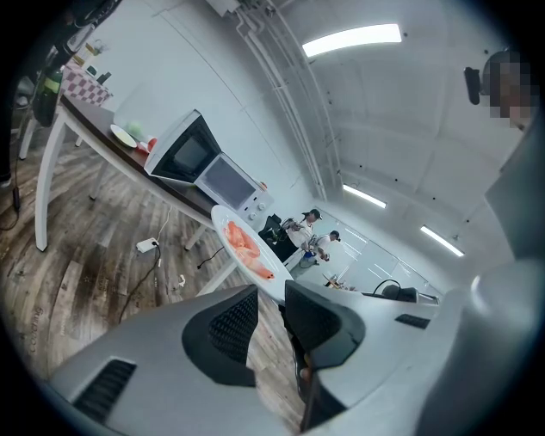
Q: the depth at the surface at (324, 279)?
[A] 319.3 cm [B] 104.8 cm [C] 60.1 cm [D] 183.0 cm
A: A
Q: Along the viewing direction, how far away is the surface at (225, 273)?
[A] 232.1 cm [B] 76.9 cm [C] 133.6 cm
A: B
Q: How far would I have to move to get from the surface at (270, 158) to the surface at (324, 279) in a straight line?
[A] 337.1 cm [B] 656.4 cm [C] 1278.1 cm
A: A
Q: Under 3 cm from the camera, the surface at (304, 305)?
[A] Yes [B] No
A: B
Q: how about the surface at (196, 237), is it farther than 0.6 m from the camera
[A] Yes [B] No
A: A
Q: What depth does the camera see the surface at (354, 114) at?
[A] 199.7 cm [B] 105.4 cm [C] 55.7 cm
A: A
